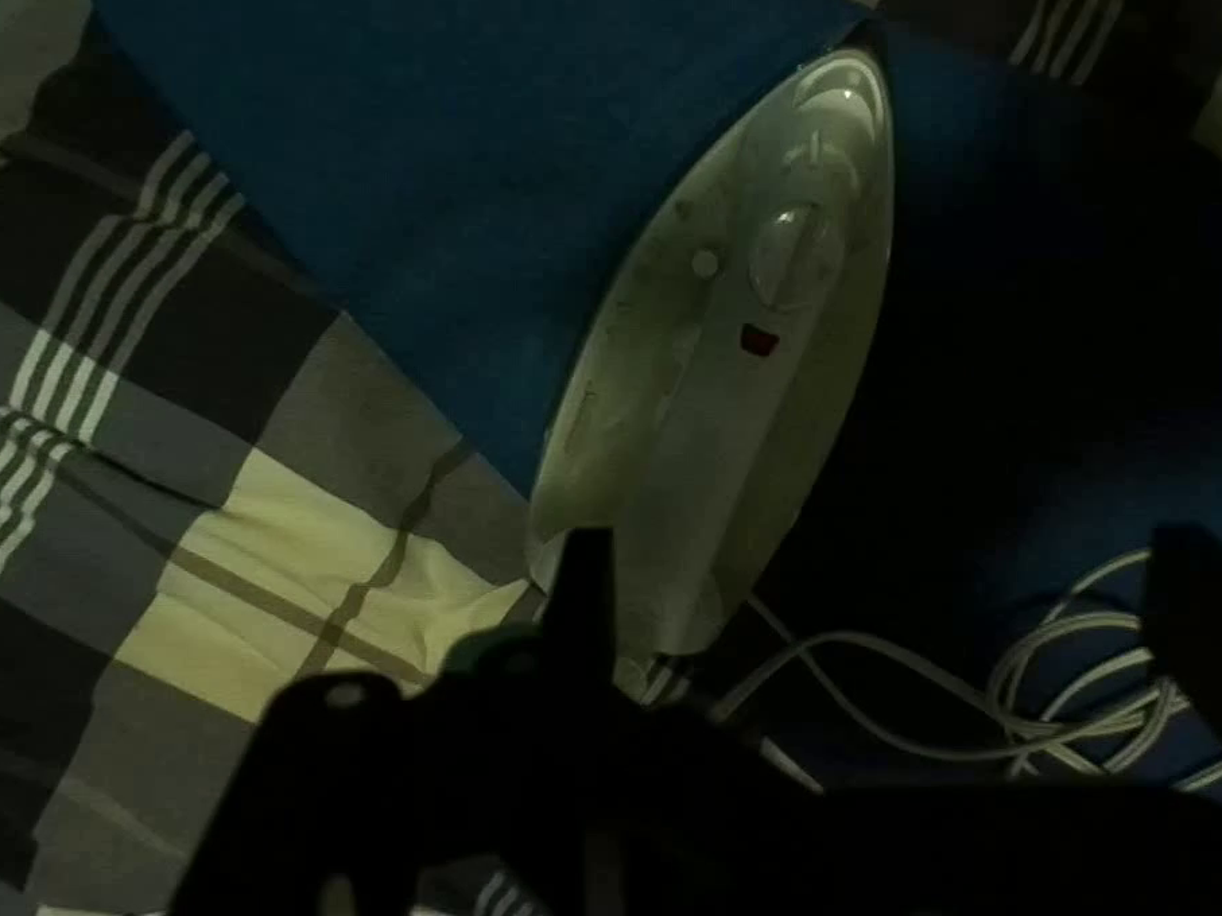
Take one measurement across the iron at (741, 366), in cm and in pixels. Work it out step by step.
Real size ≈ 11.6 cm
Opposite edges: (602, 297), (844, 418)
Size in pixels = √((844 - 602)² + (418 - 297)²) = 271 px
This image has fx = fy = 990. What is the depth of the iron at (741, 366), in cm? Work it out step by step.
Depth = focal length × real size / size in pixels = 990 × 11.6 / 271 = 42.4 cm
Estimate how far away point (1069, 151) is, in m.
0.417
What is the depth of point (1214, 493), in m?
0.445
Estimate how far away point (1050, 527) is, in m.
0.449
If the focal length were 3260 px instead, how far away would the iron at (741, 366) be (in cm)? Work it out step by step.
Depth = focal length × real size / size in pixels = 3260 × 11.6 / 271 = 139.5 cm
